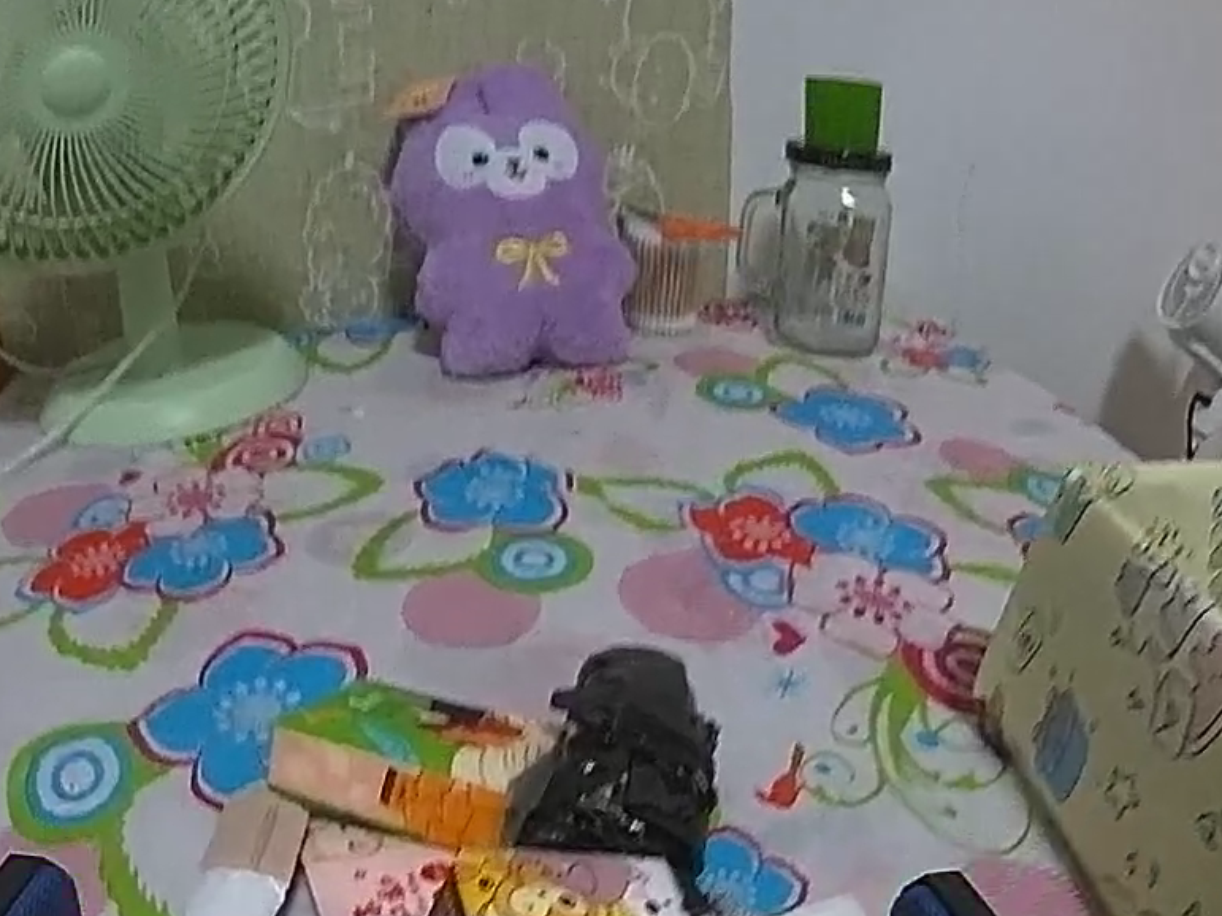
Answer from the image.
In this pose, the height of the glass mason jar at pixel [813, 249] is 13.1 centimetres.
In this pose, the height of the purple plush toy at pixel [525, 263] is 16.3 centimetres.
